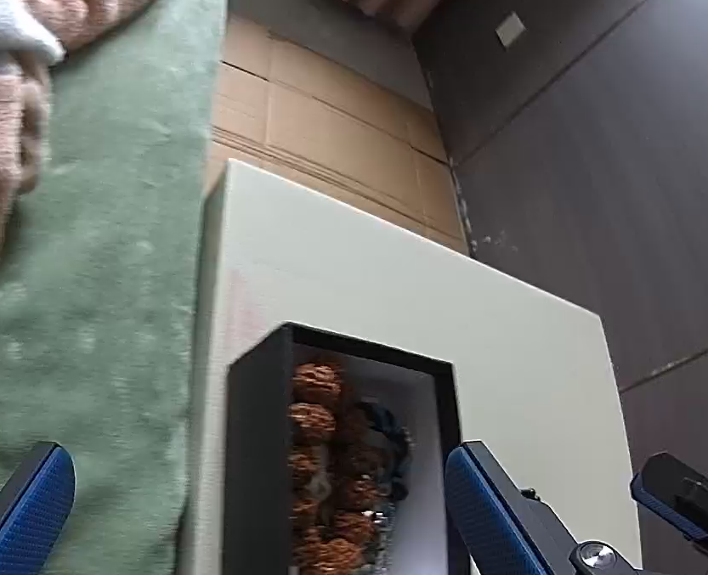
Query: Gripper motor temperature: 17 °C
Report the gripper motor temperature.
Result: 17 °C
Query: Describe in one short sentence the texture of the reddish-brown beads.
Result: The beads have a rough, deeply grooved surface.
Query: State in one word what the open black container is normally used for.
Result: Storage
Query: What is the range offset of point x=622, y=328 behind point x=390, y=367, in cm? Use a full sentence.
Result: From the viewpoint, point x=622, y=328 is farther than point x=390, y=367 by approximately 61.0 cm.
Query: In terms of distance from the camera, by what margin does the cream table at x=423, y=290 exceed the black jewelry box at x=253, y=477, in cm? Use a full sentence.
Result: Subtracting the depth of the black jewelry box at x=253, y=477 from that of the cream table at x=423, y=290 gives 17.5 cm.
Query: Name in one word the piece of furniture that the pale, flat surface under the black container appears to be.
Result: Table
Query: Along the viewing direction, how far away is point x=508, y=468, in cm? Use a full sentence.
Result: The camera depth at point x=508, y=468 is 34.9 cm.
